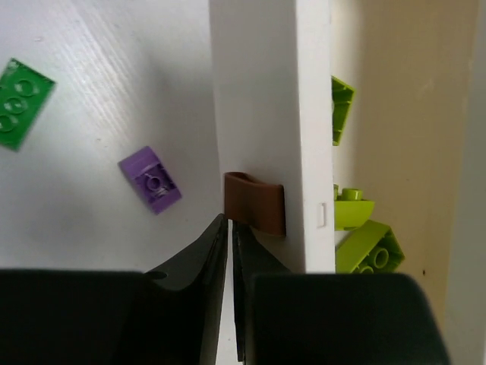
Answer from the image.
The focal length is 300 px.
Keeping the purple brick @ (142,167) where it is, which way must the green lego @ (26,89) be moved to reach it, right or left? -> right
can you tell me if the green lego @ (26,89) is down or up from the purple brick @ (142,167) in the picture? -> up
